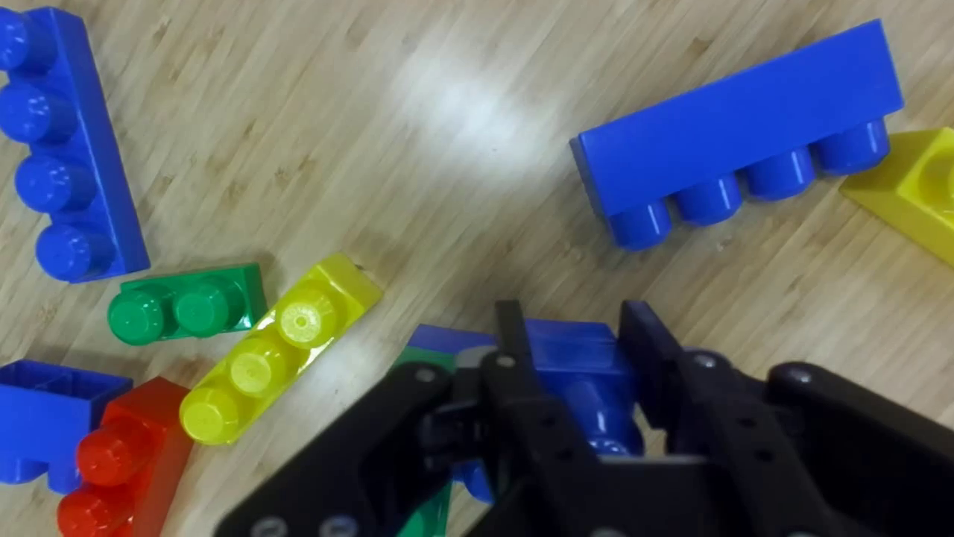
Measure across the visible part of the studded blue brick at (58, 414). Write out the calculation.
Physical size ≈ 5.6 cm
Opposite edges: (47, 477), (67, 368)
Size in pixels = √((67 − 47)² + (477 − 368)²) = 111 px
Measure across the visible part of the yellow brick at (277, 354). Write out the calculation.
Physical size ≈ 2.9 cm
Opposite edges: (252, 328), (299, 377)
Size in pixels = √((299 − 252)² + (377 − 328)²) = 68 px
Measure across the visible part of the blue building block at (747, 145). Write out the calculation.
Physical size ≈ 5.6 cm
Opposite edges: (722, 79), (769, 200)
Size in pixels = √((769 − 722)² + (200 − 79)²) = 130 px
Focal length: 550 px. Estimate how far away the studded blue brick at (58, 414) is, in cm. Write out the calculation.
Depth = focal length × physical size / size in pixels = 550 × 5.6 / 111 = 27.7 cm
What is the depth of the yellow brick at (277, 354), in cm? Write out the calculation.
Depth = focal length × physical size / size in pixels = 550 × 2.9 / 68 = 23.5 cm
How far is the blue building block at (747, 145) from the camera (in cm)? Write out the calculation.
Depth = focal length × physical size / size in pixels = 550 × 5.6 / 130 = 23.7 cm
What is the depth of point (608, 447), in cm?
13.1
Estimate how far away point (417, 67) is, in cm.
25.6
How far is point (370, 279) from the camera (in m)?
0.27
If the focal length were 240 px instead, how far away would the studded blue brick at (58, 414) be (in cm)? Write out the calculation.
Depth = focal length × physical size / size in pixels = 240 × 5.6 / 111 = 12.1 cm
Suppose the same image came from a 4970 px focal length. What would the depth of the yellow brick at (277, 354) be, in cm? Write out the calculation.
Depth = focal length × physical size / size in pixels = 4970 × 2.9 / 68 = 212.0 cm
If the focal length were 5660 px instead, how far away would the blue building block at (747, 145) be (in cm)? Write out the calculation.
Depth = focal length × physical size / size in pixels = 5660 × 5.6 / 130 = 243.8 cm
